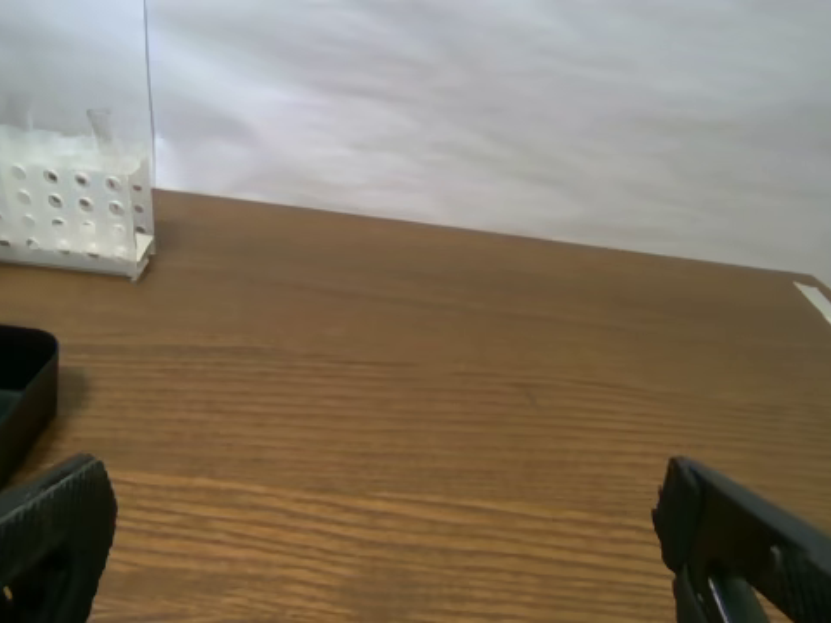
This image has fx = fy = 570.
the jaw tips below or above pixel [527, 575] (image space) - above
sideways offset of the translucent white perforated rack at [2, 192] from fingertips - 0.300 m left
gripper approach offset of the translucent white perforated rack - 0.305 m
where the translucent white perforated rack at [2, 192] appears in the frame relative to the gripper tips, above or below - above
